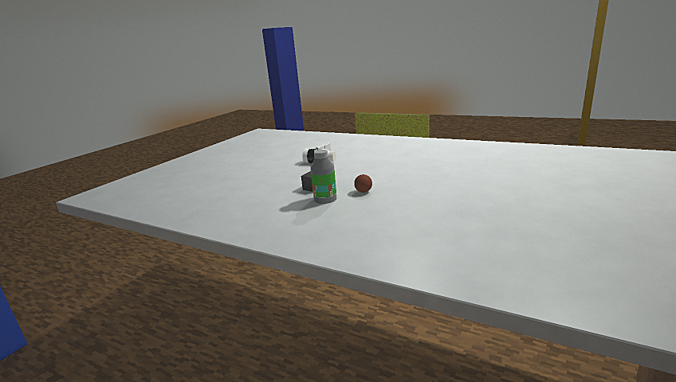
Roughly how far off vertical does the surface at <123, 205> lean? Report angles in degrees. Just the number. 90
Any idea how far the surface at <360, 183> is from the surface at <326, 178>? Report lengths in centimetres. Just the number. 8.8
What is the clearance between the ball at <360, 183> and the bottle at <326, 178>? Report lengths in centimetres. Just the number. 4.6
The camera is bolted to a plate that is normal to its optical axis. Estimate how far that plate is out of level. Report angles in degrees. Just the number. 68
